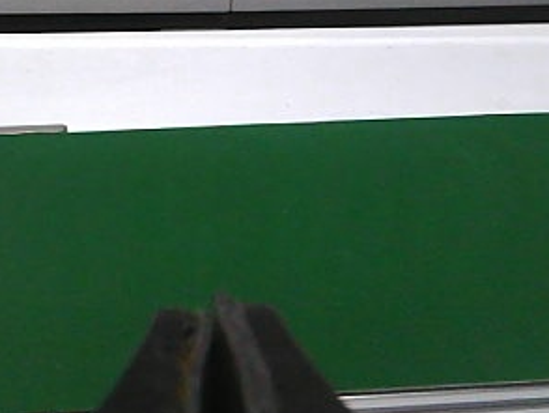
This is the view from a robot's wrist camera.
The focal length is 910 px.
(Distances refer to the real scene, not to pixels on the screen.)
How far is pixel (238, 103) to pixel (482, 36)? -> about 18.4 cm
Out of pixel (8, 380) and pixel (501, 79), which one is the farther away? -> pixel (501, 79)
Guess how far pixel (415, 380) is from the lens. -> about 33.8 cm
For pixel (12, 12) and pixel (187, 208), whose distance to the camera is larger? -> pixel (12, 12)
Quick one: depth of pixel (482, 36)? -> about 62.2 cm
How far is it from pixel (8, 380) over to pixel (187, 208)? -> about 10.8 cm
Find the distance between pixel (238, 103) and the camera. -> about 55.1 cm
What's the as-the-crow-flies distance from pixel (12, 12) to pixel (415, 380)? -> about 38.0 cm
